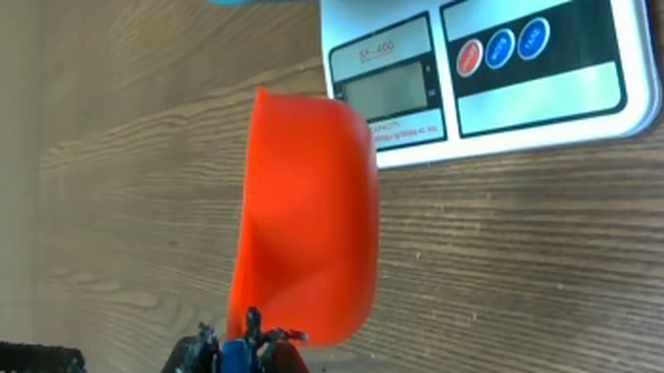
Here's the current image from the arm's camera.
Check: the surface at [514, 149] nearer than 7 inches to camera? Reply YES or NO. NO
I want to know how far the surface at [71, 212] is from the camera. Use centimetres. 73.4 centimetres
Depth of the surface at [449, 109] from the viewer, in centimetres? 26.3 centimetres
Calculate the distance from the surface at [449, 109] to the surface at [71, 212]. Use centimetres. 60.3 centimetres
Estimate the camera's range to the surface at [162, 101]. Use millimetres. 527 millimetres
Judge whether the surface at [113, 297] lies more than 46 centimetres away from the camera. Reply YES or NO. YES
